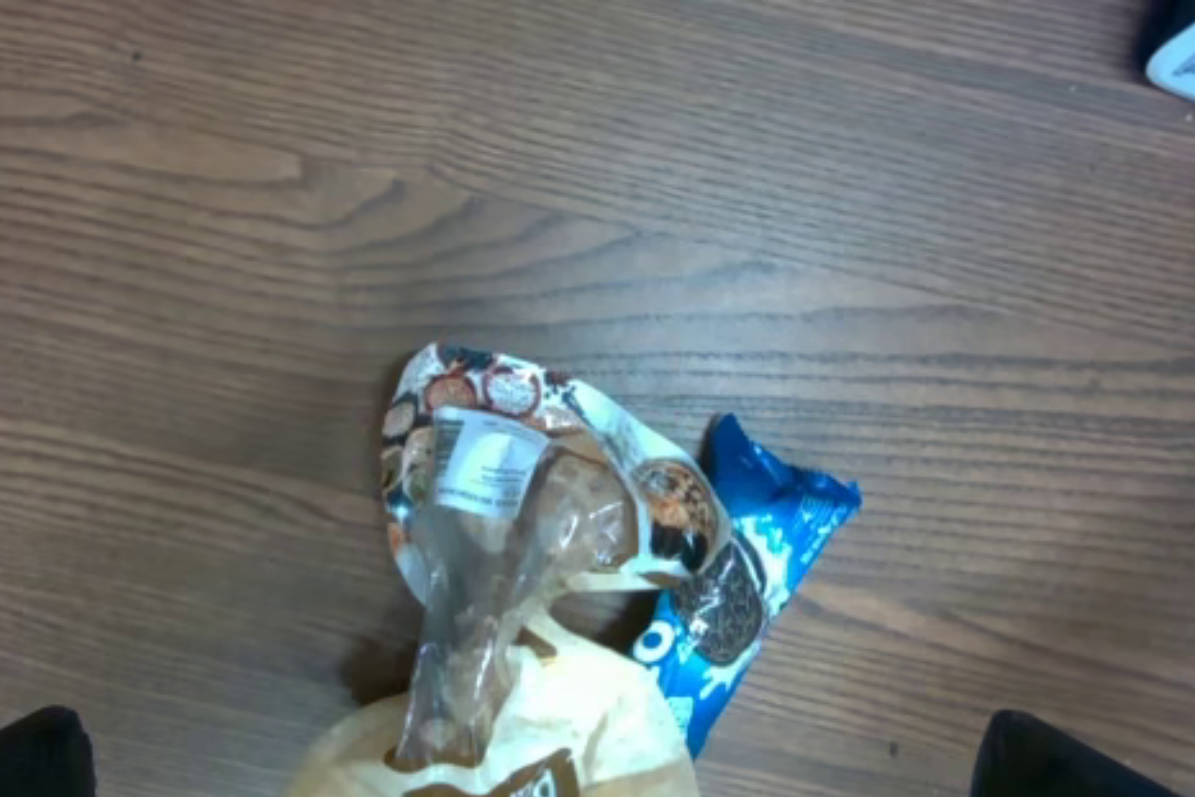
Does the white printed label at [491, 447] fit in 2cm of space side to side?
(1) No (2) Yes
(1) No
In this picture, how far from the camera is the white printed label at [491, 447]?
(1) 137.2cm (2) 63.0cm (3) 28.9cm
(3) 28.9cm
